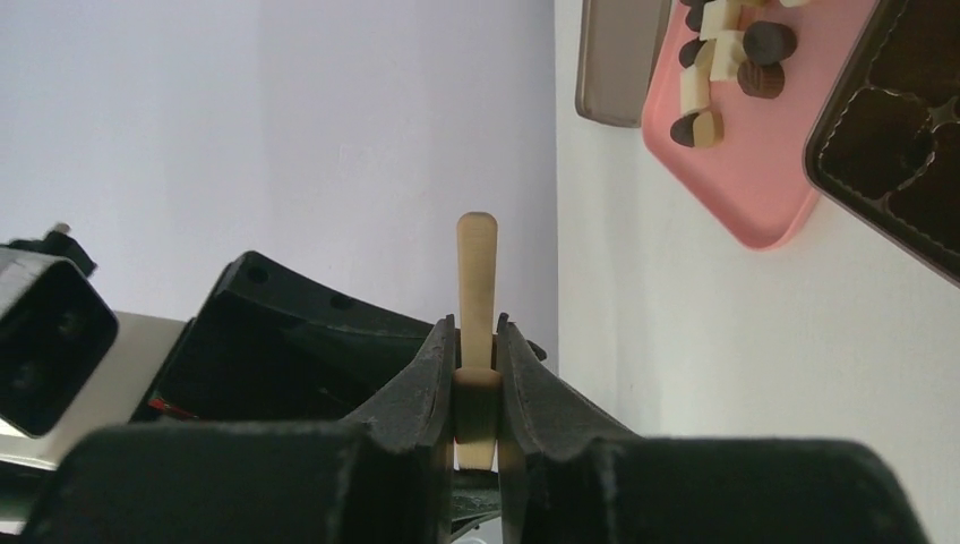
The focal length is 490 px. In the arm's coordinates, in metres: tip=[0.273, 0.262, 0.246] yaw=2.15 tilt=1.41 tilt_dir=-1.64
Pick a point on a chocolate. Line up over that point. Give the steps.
Chocolate: at (768, 36)
Going straight down, the gripper lands at: (478, 327)
Error right in the image ≈ -0.164 m (measured parallel to the ground, though from here the point appears right of the landing spot)
Error up in the image ≈ 0.125 m
Image right, in the arm's axes = (cos(yaw), sin(yaw)) = (cos(2.15), sin(2.15)) = (-0.547, 0.837)
Image up, in the arm's axes = (-sin(yaw), cos(yaw)) = (-0.837, -0.547)
Move = error right × image right + error up × image up = -0.164 × (-0.547, 0.837) + 0.125 × (-0.837, -0.547) = (-0.015, -0.206) m
Goal = tip + move = (0.273, 0.262) + (-0.015, -0.206) = (0.258, 0.056) m
Length of the move = √((-0.015)² + (-0.206)²) = 0.207 m
Lined up to begin with (within 0.02 m)? 0.207 ≥ 0.02, so no
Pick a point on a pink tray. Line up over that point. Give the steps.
Pink tray: at (745, 178)
Going straight down, the gripper lands at: (478, 327)
Error right in the image ≈ -0.187 m (measured parallel to the ground, though from here the point appears right of the landing spot)
Error up in the image ≈ 0.032 m
Image right, in the arm's axes = (cos(yaw), sin(yaw)) = (cos(2.15), sin(2.15)) = (-0.547, 0.837)
Image up, in the arm's axes = (-sin(yaw), cos(yaw)) = (-0.837, -0.547)
Move = error right × image right + error up × image up = -0.187 × (-0.547, 0.837) + 0.032 × (-0.837, -0.547) = (0.076, -0.174) m
Goal = tip + move = (0.273, 0.262) + (0.076, -0.174) = (0.349, 0.088) m
Length of the move = √(0.076² + (-0.174)²) = 0.190 m
Lined up to begin with (within 0.02 m)? 0.190 ≥ 0.02, so no
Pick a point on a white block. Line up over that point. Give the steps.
White block: at (728, 56)
Going straight down, the gripper lands at: (478, 327)
Error right in the image ≈ -0.199 m (measured parallel to the ground, though from here the point appears right of the landing spot)
Error up in the image ≈ 0.119 m
Image right, in the arm's axes = (cos(yaw), sin(yaw)) = (cos(2.15), sin(2.15)) = (-0.547, 0.837)
Image up, in the arm's axes = (-sin(yaw), cos(yaw)) = (-0.837, -0.547)
Move = error right × image right + error up × image up = -0.199 × (-0.547, 0.837) + 0.119 × (-0.837, -0.547) = (0.009, -0.232) m
Goal = tip + move = (0.273, 0.262) + (0.009, -0.232) = (0.282, 0.030) m
Length of the move = √(0.009² + (-0.232)²) = 0.232 m
Lined up to begin with (within 0.02 m)? 0.232 ≥ 0.02, so no
